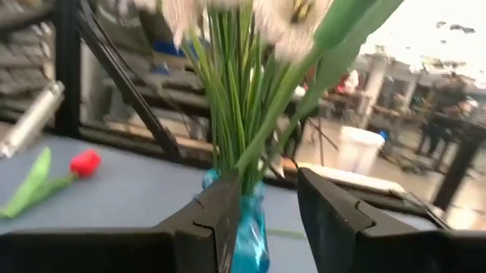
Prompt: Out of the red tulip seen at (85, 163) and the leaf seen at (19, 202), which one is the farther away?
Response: The red tulip is further away.

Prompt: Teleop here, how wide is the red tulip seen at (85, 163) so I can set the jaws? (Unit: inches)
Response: My estimate is 1.7 inches.

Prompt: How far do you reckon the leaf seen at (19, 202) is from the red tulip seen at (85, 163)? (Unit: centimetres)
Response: Looks like 9.6 centimetres.

